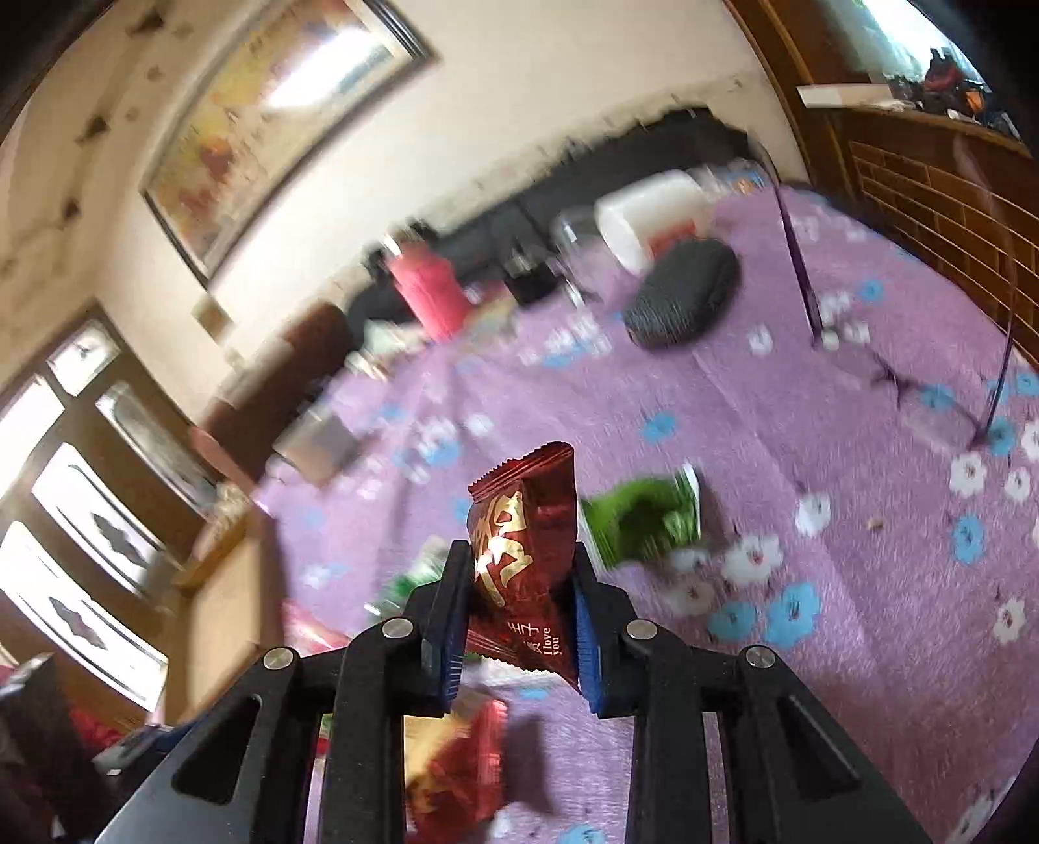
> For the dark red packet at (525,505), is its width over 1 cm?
yep
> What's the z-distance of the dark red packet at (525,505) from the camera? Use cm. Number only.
10.3
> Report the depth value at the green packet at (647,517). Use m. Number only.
0.163
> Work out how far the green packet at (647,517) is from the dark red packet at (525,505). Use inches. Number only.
3.2
